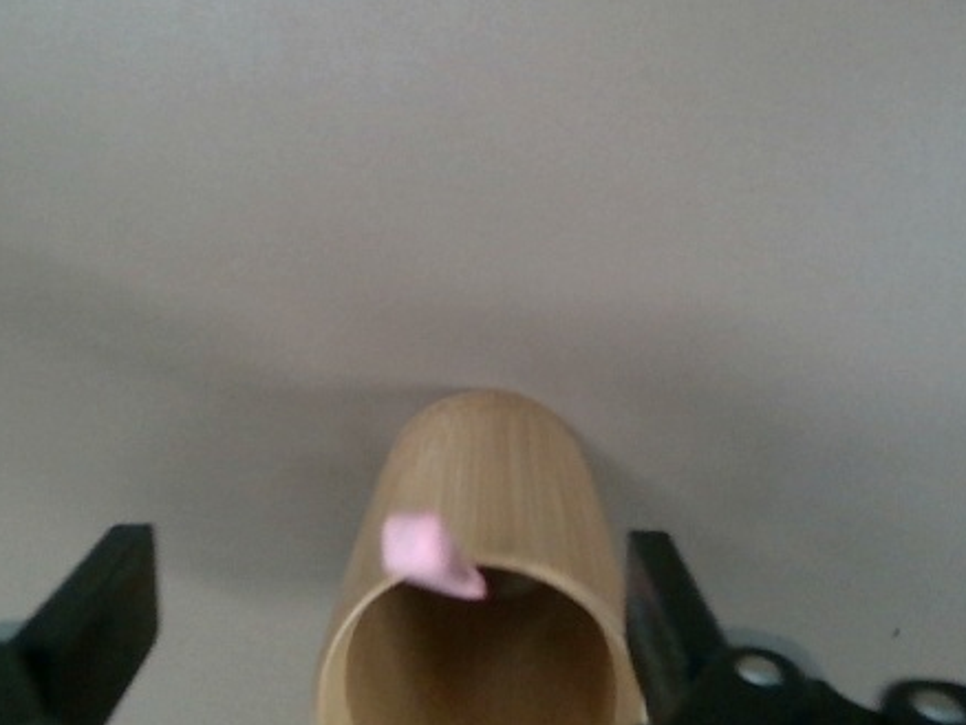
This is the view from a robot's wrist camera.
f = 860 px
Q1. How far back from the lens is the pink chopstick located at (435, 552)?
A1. 0.195 metres

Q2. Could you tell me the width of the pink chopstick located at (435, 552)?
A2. 0.016 metres

